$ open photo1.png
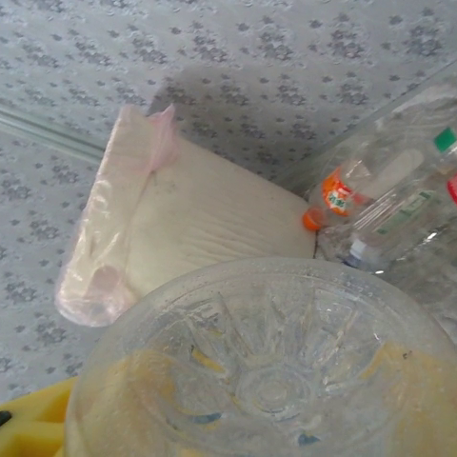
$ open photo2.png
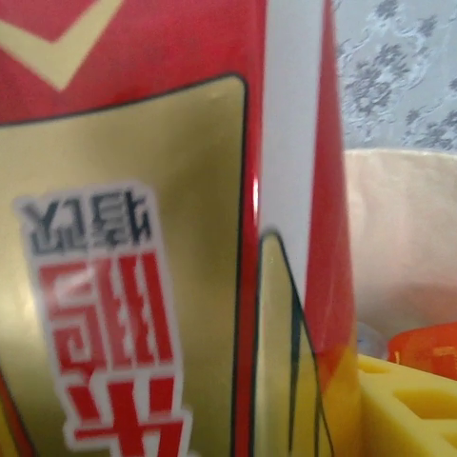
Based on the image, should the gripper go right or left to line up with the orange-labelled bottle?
right
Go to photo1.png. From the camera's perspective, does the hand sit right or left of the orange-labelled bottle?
left
